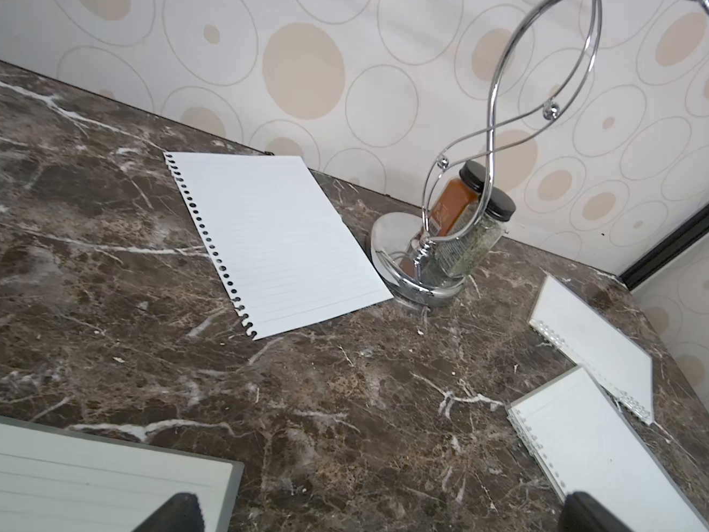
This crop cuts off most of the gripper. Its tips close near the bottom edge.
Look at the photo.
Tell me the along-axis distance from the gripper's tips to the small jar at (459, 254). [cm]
35.9
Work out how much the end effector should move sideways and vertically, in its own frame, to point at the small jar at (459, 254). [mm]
right: 99 / down: 55
